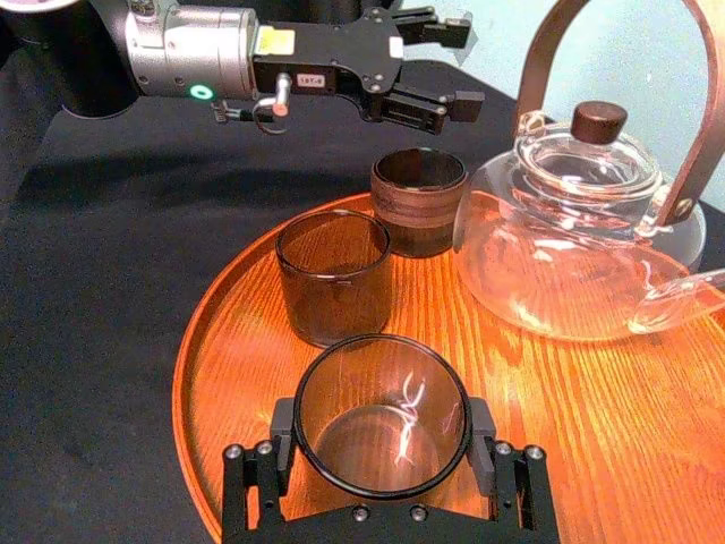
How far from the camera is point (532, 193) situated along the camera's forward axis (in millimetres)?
253

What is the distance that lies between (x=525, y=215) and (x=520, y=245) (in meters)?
0.02

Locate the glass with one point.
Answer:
(382, 411)

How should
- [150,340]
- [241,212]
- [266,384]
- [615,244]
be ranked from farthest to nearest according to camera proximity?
[241,212]
[150,340]
[266,384]
[615,244]

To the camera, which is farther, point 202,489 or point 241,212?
point 241,212

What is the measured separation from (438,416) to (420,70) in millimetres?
656

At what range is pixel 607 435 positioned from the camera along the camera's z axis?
22.3cm

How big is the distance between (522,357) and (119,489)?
0.23m

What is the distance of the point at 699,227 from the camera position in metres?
0.23

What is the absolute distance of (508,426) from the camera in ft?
0.75

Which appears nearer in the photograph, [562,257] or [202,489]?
[202,489]

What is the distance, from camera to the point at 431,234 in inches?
12.79

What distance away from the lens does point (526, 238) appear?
251mm

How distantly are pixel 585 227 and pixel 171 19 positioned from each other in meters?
0.28

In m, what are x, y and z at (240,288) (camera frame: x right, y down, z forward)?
(-0.089, 0.007, 0.318)

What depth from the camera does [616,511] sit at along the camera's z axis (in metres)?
0.20

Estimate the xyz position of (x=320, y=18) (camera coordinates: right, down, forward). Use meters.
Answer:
(-0.091, -0.527, 0.896)

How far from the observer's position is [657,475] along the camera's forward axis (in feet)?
0.68
